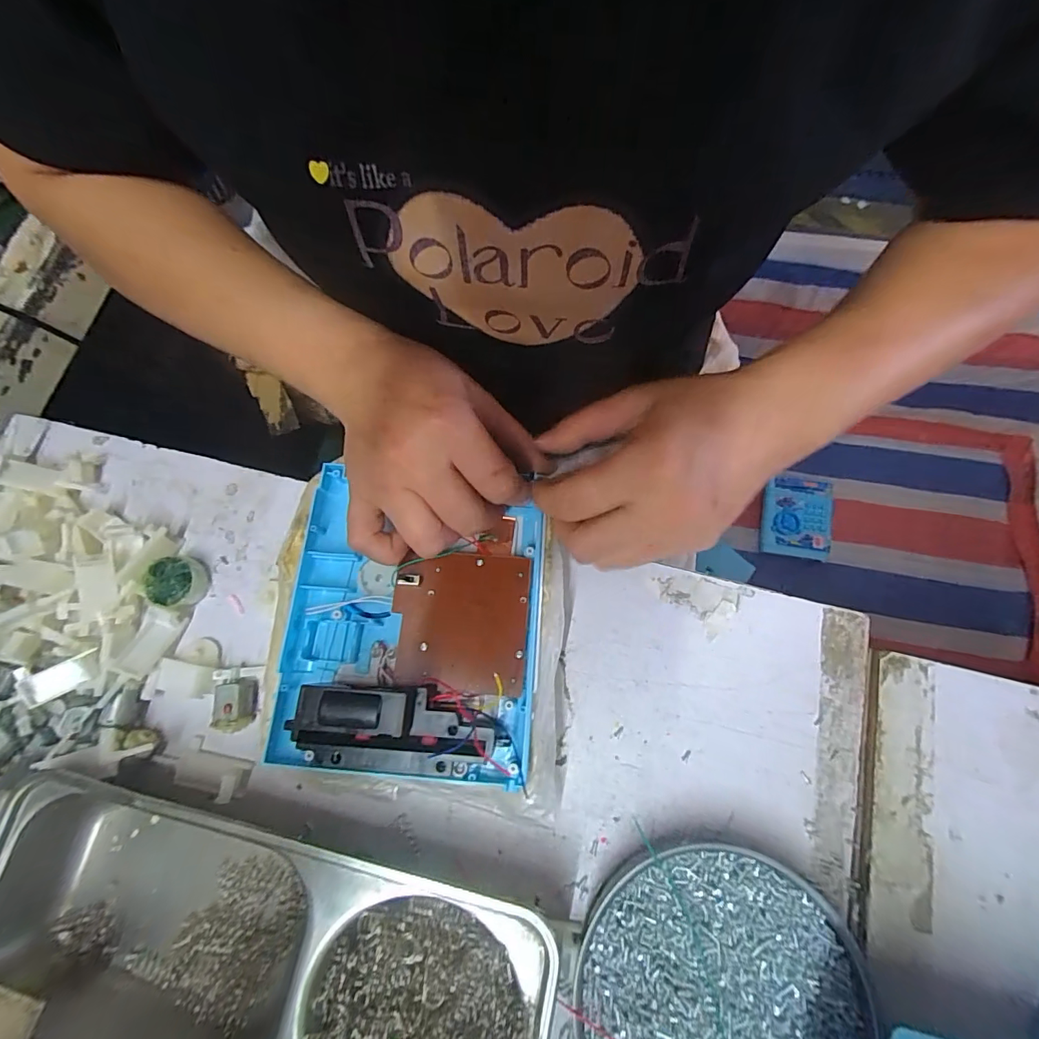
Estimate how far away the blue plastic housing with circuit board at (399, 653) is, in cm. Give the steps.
Opposite edges: (340, 463), (305, 766)
Real size ≈ 16.0 cm
Apparent size = √((340 − 305)² + (766 − 463)²) = 305 px
Focal length ≈ 460 px
Distance from the camera = focal length × real size / apparent size = 460 × 16.0 / 305 = 24.1 cm
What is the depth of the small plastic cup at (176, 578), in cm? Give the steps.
Opposite edges: (142, 581), (210, 581)
Real size ≈ 4.3 cm
Apparent size = 210 − 142 = 68 px
Distance from the camera = focal length × real size / apparent size = 460 × 4.3 / 68 = 29.1 cm
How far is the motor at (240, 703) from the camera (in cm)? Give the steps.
Opposite edges: (235, 667), (235, 732)
Real size ≈ 3.9 cm
Apparent size = 732 − 667 = 65 px
Distance from the camera = focal length × real size / apparent size = 460 × 3.9 / 65 = 27.6 cm
